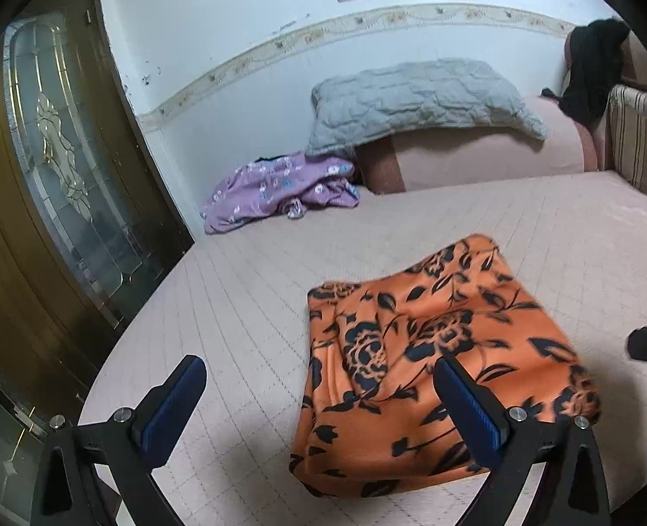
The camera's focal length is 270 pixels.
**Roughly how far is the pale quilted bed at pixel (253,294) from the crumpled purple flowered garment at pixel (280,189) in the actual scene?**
approx. 0.324 m

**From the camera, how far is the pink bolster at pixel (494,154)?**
approx. 0.565 m

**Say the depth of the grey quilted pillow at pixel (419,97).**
approx. 0.520 m

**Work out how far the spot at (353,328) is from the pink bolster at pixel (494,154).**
approx. 0.647 m

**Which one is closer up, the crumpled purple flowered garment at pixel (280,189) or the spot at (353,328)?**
the spot at (353,328)

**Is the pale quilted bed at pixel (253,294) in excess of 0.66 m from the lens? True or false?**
false

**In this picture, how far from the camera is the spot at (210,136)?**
approx. 0.984 m

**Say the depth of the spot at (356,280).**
approx. 0.386 m

